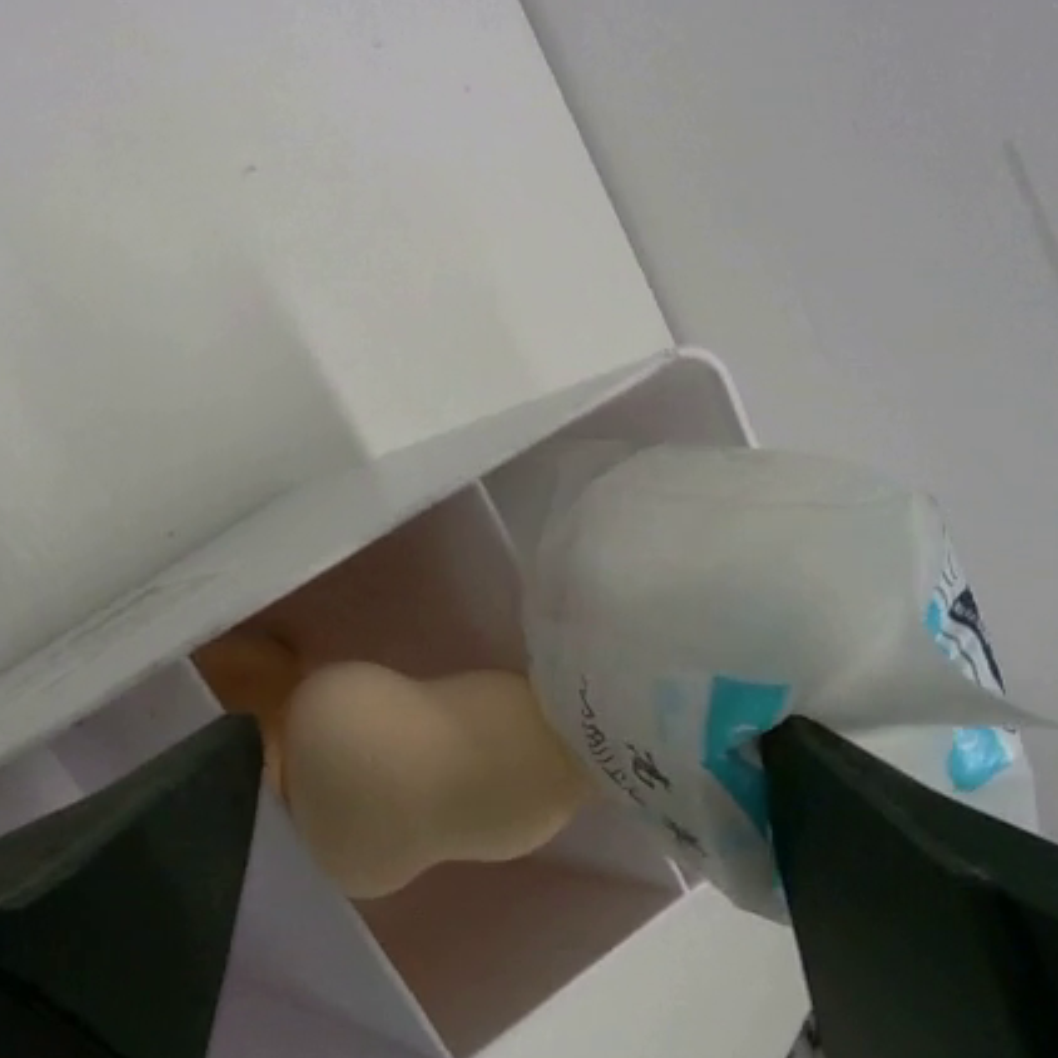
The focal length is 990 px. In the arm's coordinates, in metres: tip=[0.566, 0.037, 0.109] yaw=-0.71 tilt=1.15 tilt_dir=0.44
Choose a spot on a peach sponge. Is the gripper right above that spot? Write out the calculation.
Peach sponge: pixel (424, 778)
Spot straight below the gripper: (439, 743)
Error right in the picture: about -0.002 m
Error up in the picture: about -0.006 m
Picture right, in the arm's axes = (cos(yaw), sin(yaw)) = (cos(-0.71), sin(-0.71)) = (0.758, -0.652)
Picture up, in the arm's axes = (-sin(yaw), cos(yaw)) = (0.652, 0.758)
Move = error right * picture right + error up * picture up = -0.002 * (0.758, -0.652) + (-0.006) * (0.652, 0.758) = (-0.005, -0.003) m
Goal = tip + move = (0.566, 0.037) + (-0.005, -0.003) = (0.561, 0.034) m
Distance to move = sqrt((-0.005)^2 + (-0.003)^2) = 0.006 m
Lined up (within 0.02 m)? 0.006 < 0.02, so yes
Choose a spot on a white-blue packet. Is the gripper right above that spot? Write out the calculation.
White-blue packet: pixel (763, 653)
Spot straight below the gripper: (439, 743)
Error right in the picture: about 0.012 m
Error up in the picture: about 0.012 m
Picture right, in the arm's axes = (cos(yaw), sin(yaw)) = (cos(-0.71), sin(-0.71)) = (0.758, -0.652)
Picture up, in the arm's axes = (-sin(yaw), cos(yaw)) = (0.652, 0.758)
Move = error right * picture right + error up * picture up = 0.012 * (0.758, -0.652) + 0.012 * (0.652, 0.758) = (0.017, 0.001) m
Goal = tip + move = (0.566, 0.037) + (0.017, 0.001) = (0.583, 0.038) m
Distance to move = sqrt(0.017^2 + 0.001^2) = 0.017 m
Lined up (within 0.02 m)? 0.017 < 0.02, so yes
